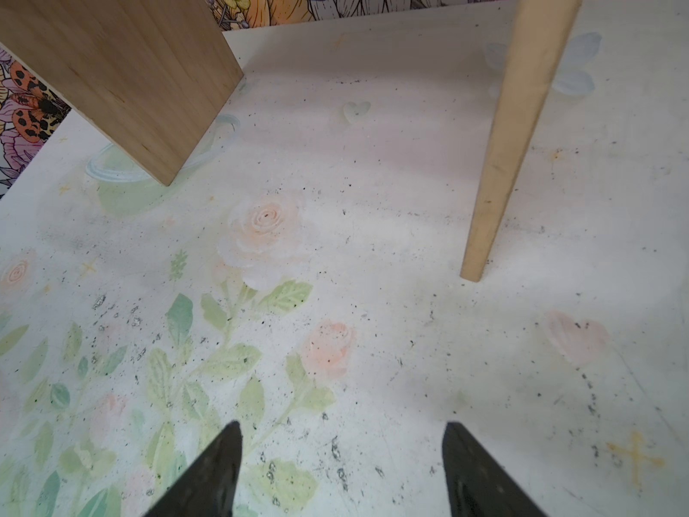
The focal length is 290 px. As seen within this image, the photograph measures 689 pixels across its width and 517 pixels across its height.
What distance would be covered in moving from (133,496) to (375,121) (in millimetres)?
401

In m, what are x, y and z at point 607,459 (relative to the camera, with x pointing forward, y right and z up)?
(0.165, 0.155, -0.110)

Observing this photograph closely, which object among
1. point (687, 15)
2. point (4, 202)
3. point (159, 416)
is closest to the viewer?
point (159, 416)

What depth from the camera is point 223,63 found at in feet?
1.355

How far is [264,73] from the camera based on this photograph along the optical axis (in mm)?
432

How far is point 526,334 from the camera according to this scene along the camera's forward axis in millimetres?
204

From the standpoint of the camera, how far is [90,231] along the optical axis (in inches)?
15.41

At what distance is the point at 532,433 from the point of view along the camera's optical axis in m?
0.179

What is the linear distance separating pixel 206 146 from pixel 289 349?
0.298 m

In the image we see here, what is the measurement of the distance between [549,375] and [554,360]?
1.0 centimetres

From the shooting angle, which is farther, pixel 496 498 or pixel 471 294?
pixel 471 294

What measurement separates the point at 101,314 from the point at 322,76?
0.380m

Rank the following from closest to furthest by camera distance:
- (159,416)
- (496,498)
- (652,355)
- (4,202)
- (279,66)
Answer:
1. (496,498)
2. (652,355)
3. (159,416)
4. (279,66)
5. (4,202)

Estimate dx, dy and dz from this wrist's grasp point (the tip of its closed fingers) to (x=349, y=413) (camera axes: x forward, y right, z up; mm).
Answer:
(120, 5, -54)

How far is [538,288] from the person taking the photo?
214mm

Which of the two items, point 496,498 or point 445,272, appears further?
point 445,272

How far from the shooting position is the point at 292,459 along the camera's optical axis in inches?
8.22

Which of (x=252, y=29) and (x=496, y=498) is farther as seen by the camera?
(x=252, y=29)

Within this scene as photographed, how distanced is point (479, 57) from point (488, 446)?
356 mm

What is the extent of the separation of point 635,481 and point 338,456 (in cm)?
17.6

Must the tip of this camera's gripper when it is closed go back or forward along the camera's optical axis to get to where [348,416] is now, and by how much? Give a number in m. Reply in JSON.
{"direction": "forward", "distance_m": 0.119}

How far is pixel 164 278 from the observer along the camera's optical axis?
318 millimetres

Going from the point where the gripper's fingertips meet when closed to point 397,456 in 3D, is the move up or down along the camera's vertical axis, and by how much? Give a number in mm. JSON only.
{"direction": "down", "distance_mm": 72}

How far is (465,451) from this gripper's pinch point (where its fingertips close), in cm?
3.8

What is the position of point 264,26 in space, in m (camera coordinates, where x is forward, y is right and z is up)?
(0.524, -0.139, 0.377)

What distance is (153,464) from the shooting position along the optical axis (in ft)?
0.770

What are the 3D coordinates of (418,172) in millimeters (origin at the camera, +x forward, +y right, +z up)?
(287, 72, 77)
